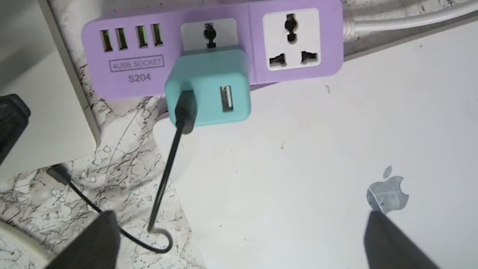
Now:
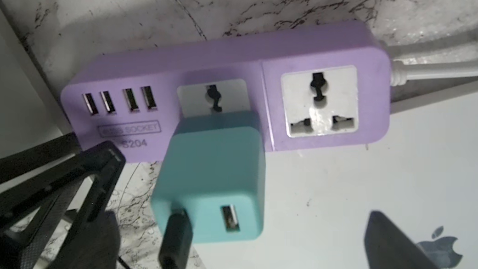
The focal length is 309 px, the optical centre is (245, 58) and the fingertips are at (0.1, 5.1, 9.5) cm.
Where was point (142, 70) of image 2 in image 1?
[152, 11]
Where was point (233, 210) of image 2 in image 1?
[228, 91]
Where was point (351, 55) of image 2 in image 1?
out of view
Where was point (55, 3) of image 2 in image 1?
out of view
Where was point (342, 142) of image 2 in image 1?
[309, 75]
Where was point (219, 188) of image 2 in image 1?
[219, 72]
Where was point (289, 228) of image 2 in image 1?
[266, 168]
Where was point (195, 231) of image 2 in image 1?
[199, 111]
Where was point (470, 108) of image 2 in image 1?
[401, 55]
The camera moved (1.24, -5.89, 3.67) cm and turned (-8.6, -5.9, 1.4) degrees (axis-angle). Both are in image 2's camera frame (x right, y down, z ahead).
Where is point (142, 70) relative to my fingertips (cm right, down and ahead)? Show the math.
In image 1: (152, 11)
Lens distortion: small
With the camera's turn undone = (152, 11) rotated by (8.6, 5.9, -1.4) degrees = (182, -34)
Shift in y = -34 - 70 = -104 px
Pixels from centre = -34 - 58 = -92 px
Depth = (focal length * move down - pixels from centre * move ahead) / shift = (309 * (-5.89) - (-92) * 3.67) / (-104) = (-1820.01 - (-337.64)) / (-104) = -1482.37 / (-104) = 14.3 cm
Right of the camera = (x - centre x) * depth / focal length = (142 - 245) * 14.3 / 309 = -4.8 cm
Down from the camera = (y - centre y) * depth / focal length = (70 - 58) * 14.3 / 309 = 0.6 cm
From the fingertips = (right, down, depth) - fingertips = (-4.8, 0.6, 14.3) - (0.1, 5.1, 9.5) = (-4.9, -4.5, 4.8) cm
Would closing now pinch that exact spot? no
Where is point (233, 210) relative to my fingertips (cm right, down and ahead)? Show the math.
In image 1: (228, 91)
Lens distortion: small
With the camera's turn undone = (228, 91) rotated by (8.6, 5.9, -1.4) degrees = (260, 44)
Shift in y = 44 - 210 = -166 px
Pixels from centre = 44 - 58 = -14 px
Depth = (focal length * move down - pixels from centre * move ahead) / shift = (309 * (-5.89) - (-14) * 3.67) / (-166) = (-1820.01 - (-51.38)) / (-166) = -1768.63 / (-166) = 10.7 cm
Right of the camera: about -0.4 cm
Down from the camera: about 4.9 cm
From the fingertips = (right, down, depth) - fingertips = (-0.4, 4.9, 10.7) - (0.1, 5.1, 9.5) = (-0.5, -0.2, 1.2) cm
Would closing now pinch that exact spot? maybe
